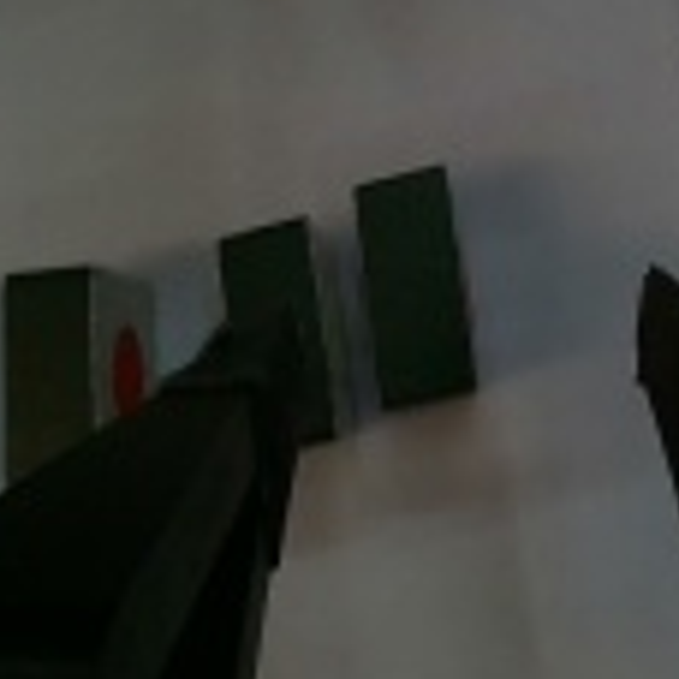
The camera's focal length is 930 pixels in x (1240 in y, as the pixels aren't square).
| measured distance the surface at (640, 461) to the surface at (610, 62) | 7.3 cm |
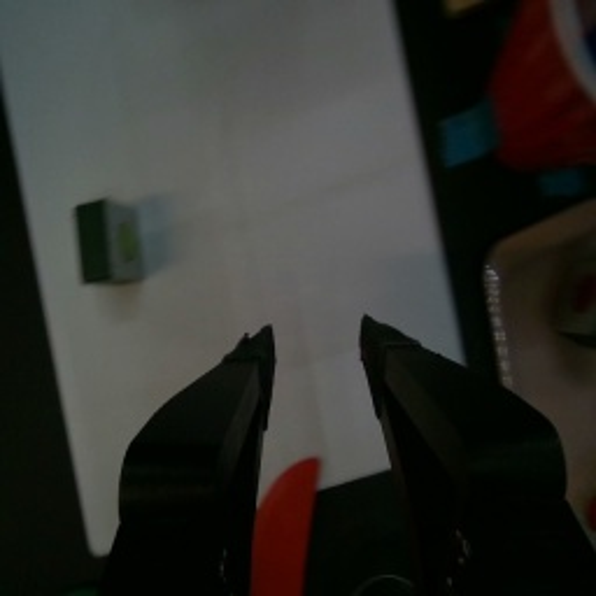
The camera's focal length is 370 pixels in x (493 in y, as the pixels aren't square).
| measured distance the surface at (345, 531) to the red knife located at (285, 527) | 4.1 cm |
